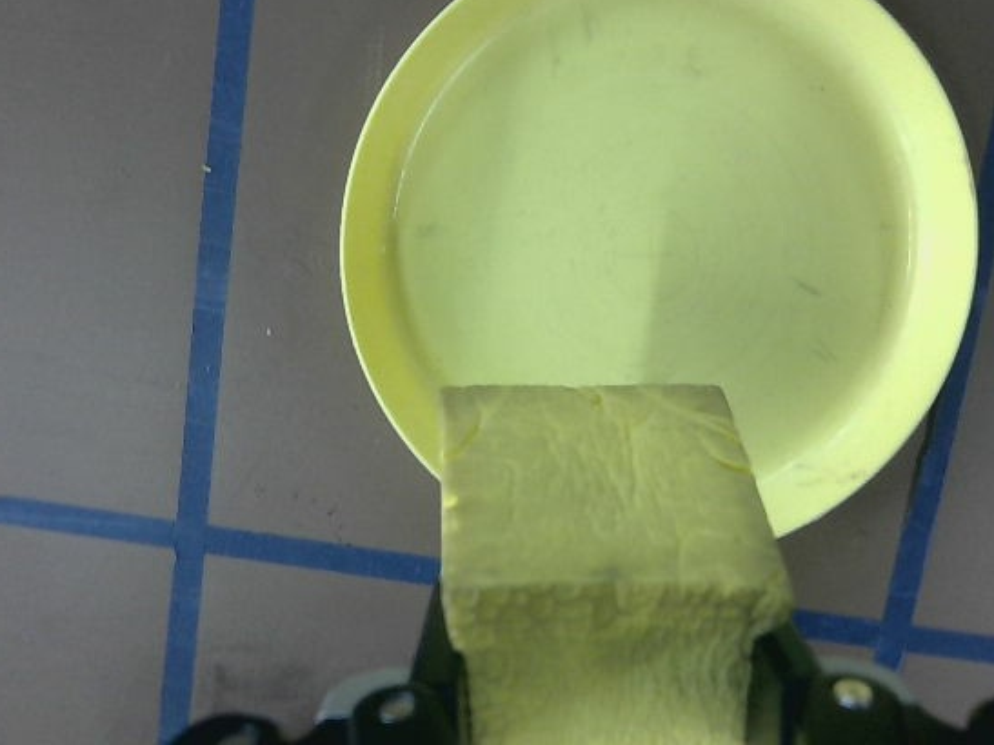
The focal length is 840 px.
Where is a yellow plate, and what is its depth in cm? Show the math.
Location: (662, 158)
Endpoints: (355, 161), (973, 268)
Apparent size = sqrt((973 - 355)^2 + (268 - 161)^2) = 627 px
True size ≈ 18.3 cm
Distance from the camera = focal length * true size / apparent size = 840 * 18.3 / 627 = 24.5 cm
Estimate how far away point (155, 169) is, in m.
0.260
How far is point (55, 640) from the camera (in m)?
0.285
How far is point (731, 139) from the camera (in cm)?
25.5
